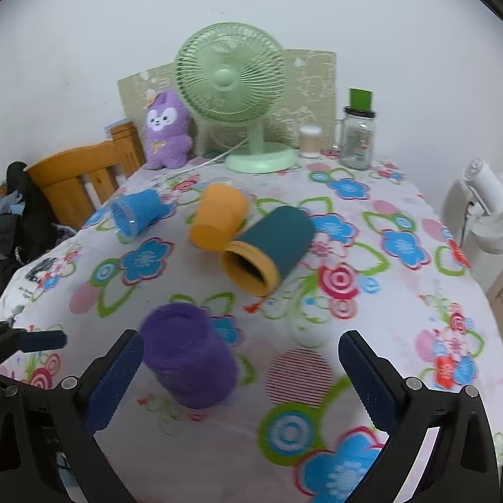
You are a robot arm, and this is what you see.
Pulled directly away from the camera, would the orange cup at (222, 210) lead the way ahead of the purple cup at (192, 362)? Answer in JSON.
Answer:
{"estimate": "yes"}
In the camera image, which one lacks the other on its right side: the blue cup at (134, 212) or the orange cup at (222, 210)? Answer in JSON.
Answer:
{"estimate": "the orange cup"}
